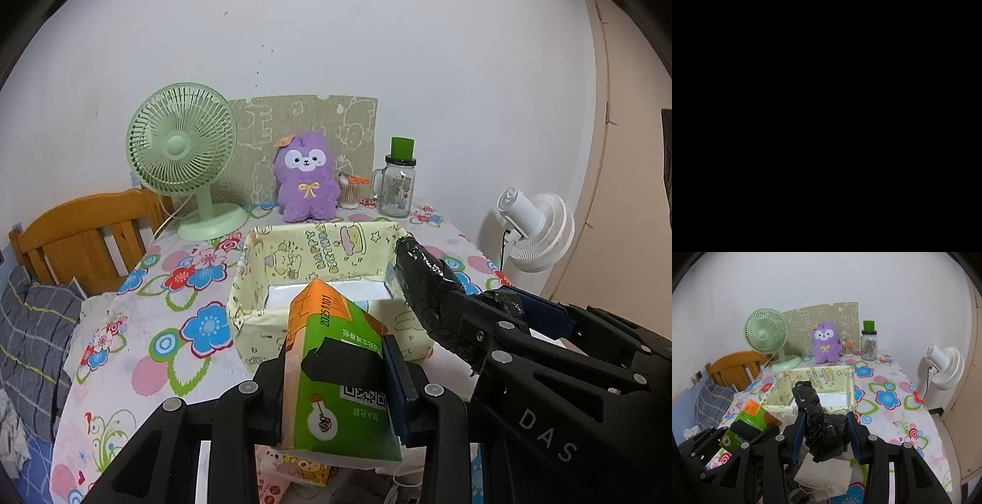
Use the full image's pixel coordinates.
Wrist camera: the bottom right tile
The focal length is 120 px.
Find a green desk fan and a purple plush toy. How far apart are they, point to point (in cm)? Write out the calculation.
Green desk fan: at (767, 335), depth: about 41.9 cm
Purple plush toy: at (825, 343), depth: about 53.0 cm
Difference across the image: about 24.2 cm
Depth difference = 53.0 - 41.9 = 11.1 cm
Distance = sqrt(difference across the image^2 + depth difference^2) = sqrt(24.2^2 + 11.1^2) = 26.6 cm
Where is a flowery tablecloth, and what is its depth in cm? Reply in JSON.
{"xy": [885, 397], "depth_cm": 32.7}
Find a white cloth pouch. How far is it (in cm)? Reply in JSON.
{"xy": [827, 479], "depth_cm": 14.6}
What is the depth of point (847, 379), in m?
0.321
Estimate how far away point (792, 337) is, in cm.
64.2
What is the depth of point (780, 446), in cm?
6.7
